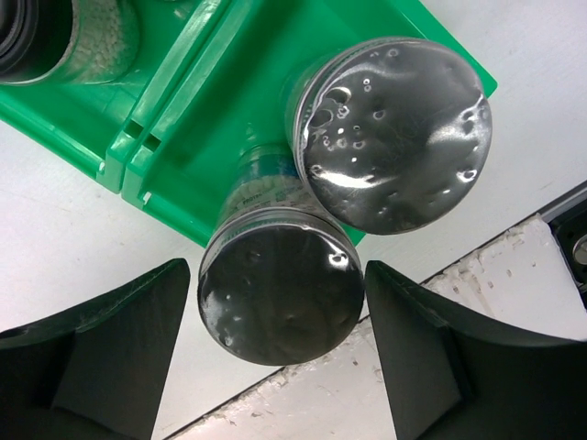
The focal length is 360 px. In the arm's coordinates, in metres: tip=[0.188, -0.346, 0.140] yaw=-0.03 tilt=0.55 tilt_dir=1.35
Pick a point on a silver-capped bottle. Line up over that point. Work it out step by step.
Silver-capped bottle: at (281, 298)
Going straight down, the gripper lands at: (276, 266)
Offset right in the image ≈ -0.002 m
Offset up in the image ≈ 0.006 m (measured in the arm's xy plane; from this camera angle, the point appears below the landing spot)
Image right, in the arm's axes = (cos(yaw), sin(yaw)) = (cos(-0.03), sin(-0.03)) = (1.000, -0.030)
Image up, in the arm's axes = (-sin(yaw), cos(yaw)) = (0.030, 1.000)
Move = offset right × image right + offset up × image up = -0.002 × (1.000, -0.030) + 0.006 × (0.030, 1.000) = (-0.002, 0.006) m
Goal = tip + move = (0.188, -0.346) + (-0.002, 0.006) = (0.186, -0.340) m
Length of the move = √((-0.002)² + 0.006²) = 0.006 m
Lined up to begin with (within 0.02 m)? 0.006 < 0.02, so yes
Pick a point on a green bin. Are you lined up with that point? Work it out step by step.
Green bin: at (183, 120)
Going straight down, the gripper lands at: (276, 266)
Offset right in the image ≈ -0.041 m
Offset up in the image ≈ 0.056 m
Image right, in the arm's axes = (cos(yaw), sin(yaw)) = (cos(-0.03), sin(-0.03)) = (1.000, -0.030)
Image up, in the arm's axes = (-sin(yaw), cos(yaw)) = (0.030, 1.000)
Move = offset right × image right + offset up × image up = -0.041 × (1.000, -0.030) + 0.056 × (0.030, 1.000) = (-0.039, 0.057) m
Goal = tip + move = (0.188, -0.346) + (-0.039, 0.057) = (0.149, -0.289) m
Length of the move = √((-0.039)² + 0.057²) = 0.069 m
Lined up (within 0.02 m)? 0.069 ≥ 0.02, so no
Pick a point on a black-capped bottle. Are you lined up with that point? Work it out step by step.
Black-capped bottle: at (87, 41)
Going straight down, the gripper lands at: (276, 266)
Offset right in the image ≈ -0.079 m
Offset up in the image ≈ 0.090 m
Image right, in the arm's axes = (cos(yaw), sin(yaw)) = (cos(-0.03), sin(-0.03)) = (1.000, -0.030)
Image up, in the arm's axes = (-sin(yaw), cos(yaw)) = (0.030, 1.000)
Move = offset right × image right + offset up × image up = -0.079 × (1.000, -0.030) + 0.090 × (0.030, 1.000) = (-0.076, 0.092) m
Goal = tip + move = (0.188, -0.346) + (-0.076, 0.092) = (0.112, -0.254) m
Length of the move = √((-0.076)² + 0.092²) = 0.119 m
Lined up (within 0.02 m)? 0.119 ≥ 0.02, so no
